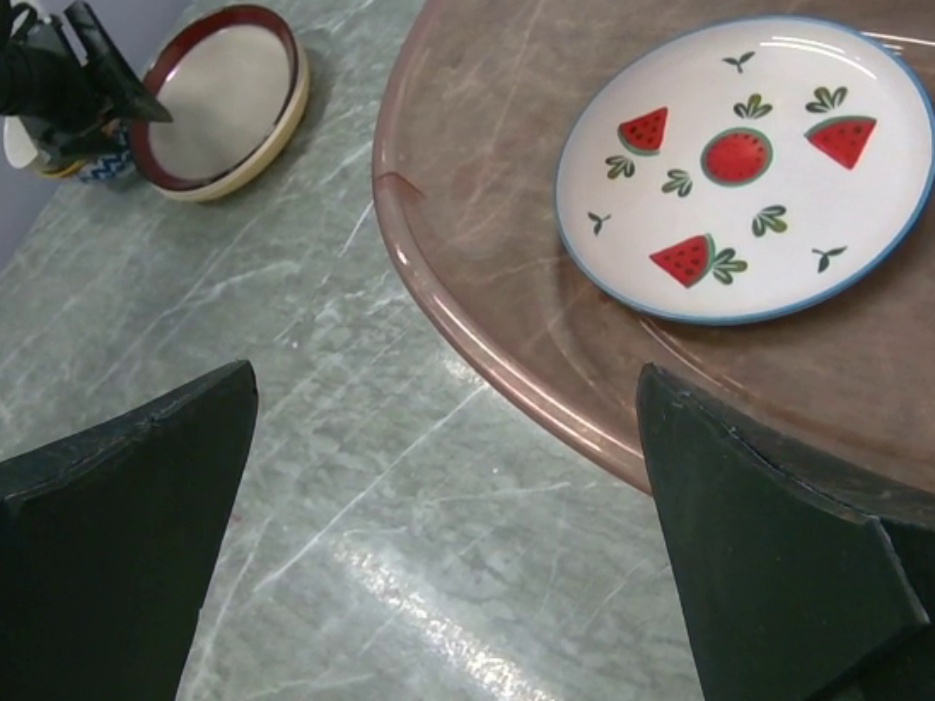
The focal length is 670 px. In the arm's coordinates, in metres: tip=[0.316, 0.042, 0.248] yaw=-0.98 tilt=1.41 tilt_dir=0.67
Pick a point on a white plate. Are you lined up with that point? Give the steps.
White plate: at (785, 176)
Going straight down, the gripper lands at: (675, 543)
Offset right in the picture: about 0.092 m
Offset up in the picture: about 0.188 m
Picture right, in the arm's axes = (cos(yaw), sin(yaw)) = (cos(-0.98), sin(-0.98)) = (0.557, -0.830)
Picture up, in the arm's axes = (-sin(yaw), cos(yaw)) = (0.830, 0.557)
Move = offset right * picture right + offset up * picture up = 0.092 * (0.557, -0.830) + 0.188 * (0.830, 0.557) = (0.207, 0.028) m
Target = tip + move = (0.316, 0.042) + (0.207, 0.028) = (0.523, 0.070) m
Distance to move = sqrt(0.207^2 + 0.028^2) = 0.209 m
Lined up (within 0.02 m)? 0.209 >= 0.02, so no
